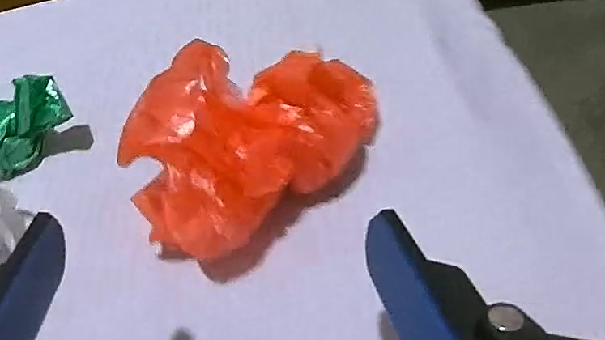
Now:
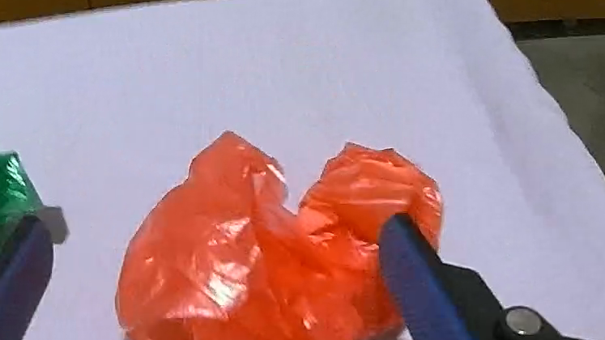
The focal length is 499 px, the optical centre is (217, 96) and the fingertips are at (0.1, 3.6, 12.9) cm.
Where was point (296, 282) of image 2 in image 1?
[236, 129]
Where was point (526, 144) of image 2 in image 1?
[466, 61]
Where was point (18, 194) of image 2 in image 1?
[54, 106]
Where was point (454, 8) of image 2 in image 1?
out of view
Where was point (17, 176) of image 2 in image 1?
[53, 93]
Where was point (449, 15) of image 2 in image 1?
out of view
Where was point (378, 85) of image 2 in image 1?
[345, 21]
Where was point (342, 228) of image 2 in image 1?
[275, 98]
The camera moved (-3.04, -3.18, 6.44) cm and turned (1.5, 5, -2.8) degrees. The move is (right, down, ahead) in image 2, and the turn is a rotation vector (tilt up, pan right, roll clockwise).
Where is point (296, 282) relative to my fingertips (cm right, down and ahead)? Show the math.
In image 1: (236, 129)
Lens distortion: too large to triangulate
Estimated depth ~ 12.1 cm
Right of the camera ~ 2.0 cm
Down from the camera ~ 4.8 cm
From the fingertips = (right, down, depth) - fingertips = (2.0, 4.8, 12.1) - (0.1, 3.6, 12.9) = (1.9, 1.2, -0.8) cm
Between the fingers? yes
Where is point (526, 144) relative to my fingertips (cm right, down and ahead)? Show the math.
In image 1: (466, 61)
Lens distortion: too large to triangulate
Estimated depth ~ 20.5 cm
Right of the camera ~ 14.8 cm
Down from the camera ~ 2.3 cm
From the fingertips = (right, down, depth) - fingertips = (14.8, 2.3, 20.5) - (0.1, 3.6, 12.9) = (14.7, -1.3, 7.6) cm
Between the fingers? no
